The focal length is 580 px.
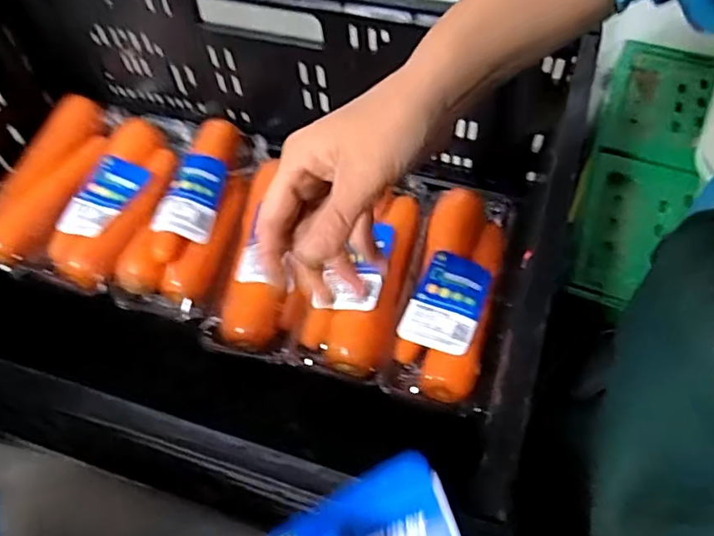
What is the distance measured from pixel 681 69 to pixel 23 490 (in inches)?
33.15

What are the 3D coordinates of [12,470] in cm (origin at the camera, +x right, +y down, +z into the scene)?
(-32.1, 18.9, 54.0)

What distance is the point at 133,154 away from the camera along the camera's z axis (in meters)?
0.65

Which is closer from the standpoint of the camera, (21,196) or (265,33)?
(265,33)

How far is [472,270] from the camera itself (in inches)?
21.40

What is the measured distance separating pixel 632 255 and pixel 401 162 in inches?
15.34

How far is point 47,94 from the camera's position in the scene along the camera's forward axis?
0.71 meters

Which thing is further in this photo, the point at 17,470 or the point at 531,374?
the point at 17,470

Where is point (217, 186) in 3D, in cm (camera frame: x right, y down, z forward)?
(-14.4, -8.5, 60.3)

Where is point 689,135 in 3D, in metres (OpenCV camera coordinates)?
(0.372, -0.148, 0.650)

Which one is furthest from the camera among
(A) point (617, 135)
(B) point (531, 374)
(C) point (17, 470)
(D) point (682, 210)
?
(A) point (617, 135)

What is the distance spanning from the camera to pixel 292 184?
309 mm

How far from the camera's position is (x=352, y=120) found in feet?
0.99

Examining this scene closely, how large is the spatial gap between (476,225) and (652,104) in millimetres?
297

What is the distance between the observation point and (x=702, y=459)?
0.21 meters

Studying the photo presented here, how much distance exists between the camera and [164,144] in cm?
66.8

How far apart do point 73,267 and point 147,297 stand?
0.08 meters

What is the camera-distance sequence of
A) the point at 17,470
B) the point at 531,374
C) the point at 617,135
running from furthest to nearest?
the point at 617,135 > the point at 17,470 > the point at 531,374

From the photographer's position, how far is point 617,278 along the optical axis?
0.57m

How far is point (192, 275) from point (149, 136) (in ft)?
0.63

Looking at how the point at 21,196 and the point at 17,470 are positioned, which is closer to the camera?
the point at 17,470

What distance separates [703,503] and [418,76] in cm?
22.7

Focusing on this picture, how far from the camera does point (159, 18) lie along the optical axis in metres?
0.58
